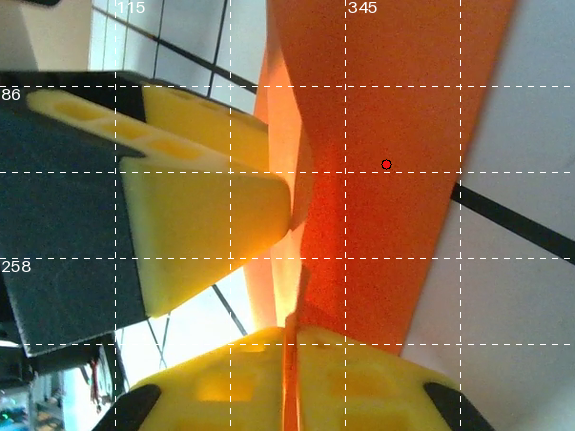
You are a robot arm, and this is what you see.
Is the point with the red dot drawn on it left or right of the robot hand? right
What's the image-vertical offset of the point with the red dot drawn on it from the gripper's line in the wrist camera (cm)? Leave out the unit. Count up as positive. 3.7
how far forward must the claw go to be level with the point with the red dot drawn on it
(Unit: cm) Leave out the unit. 2.9
